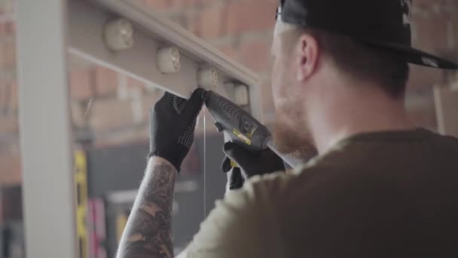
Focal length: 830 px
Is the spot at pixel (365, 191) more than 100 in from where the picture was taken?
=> Nope.
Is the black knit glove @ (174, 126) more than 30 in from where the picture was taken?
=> Yep.
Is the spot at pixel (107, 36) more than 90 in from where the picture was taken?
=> Nope.
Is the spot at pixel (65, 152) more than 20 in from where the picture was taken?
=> Yep.
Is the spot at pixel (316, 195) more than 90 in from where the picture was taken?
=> Nope.
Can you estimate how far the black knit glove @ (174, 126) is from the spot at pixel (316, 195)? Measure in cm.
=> Just about 46.0 cm.
